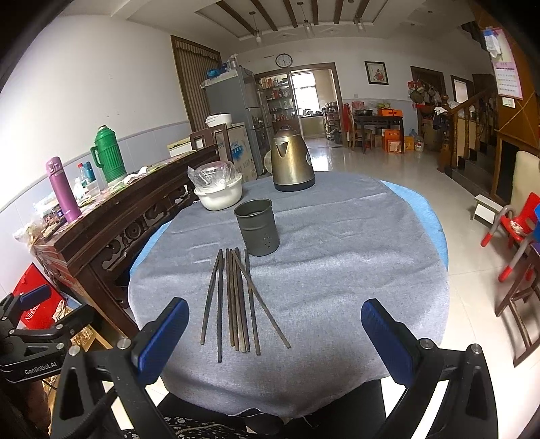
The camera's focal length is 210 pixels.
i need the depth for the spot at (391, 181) The distance between the lens and the spot at (391, 181) is 2.211 m.
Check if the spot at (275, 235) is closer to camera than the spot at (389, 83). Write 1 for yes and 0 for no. 1
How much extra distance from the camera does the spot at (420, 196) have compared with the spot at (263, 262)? The spot at (420, 196) sits deeper in the scene than the spot at (263, 262), by 0.075 m.
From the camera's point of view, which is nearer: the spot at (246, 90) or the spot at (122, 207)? Between the spot at (122, 207) and the spot at (246, 90), the nearer to the camera turns out to be the spot at (122, 207).
